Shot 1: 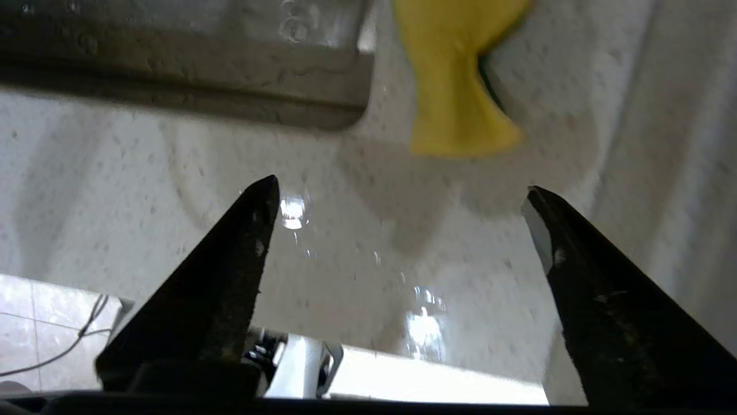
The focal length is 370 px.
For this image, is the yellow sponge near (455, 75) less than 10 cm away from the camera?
Nope.
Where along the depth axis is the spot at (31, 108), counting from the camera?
18.4 cm.
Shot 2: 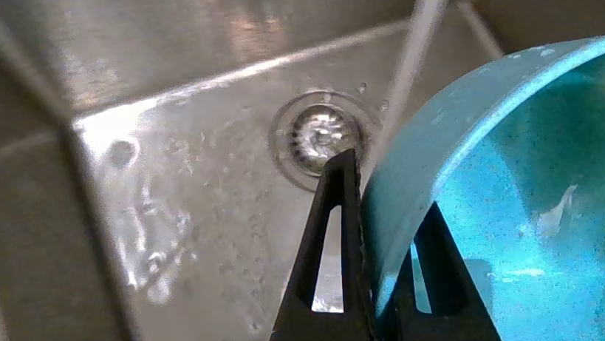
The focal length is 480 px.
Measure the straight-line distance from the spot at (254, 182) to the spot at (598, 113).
35.5 cm.
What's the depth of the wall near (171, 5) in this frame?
39.9 cm.
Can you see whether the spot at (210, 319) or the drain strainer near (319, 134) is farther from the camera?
The drain strainer near (319, 134).
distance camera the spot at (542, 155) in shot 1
16.6 cm.
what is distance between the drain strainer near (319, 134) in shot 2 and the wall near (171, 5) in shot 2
18.5 cm.
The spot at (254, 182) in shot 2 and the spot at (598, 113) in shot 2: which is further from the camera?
The spot at (254, 182) in shot 2.
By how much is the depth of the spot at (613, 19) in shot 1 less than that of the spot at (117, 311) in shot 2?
24.8 cm.
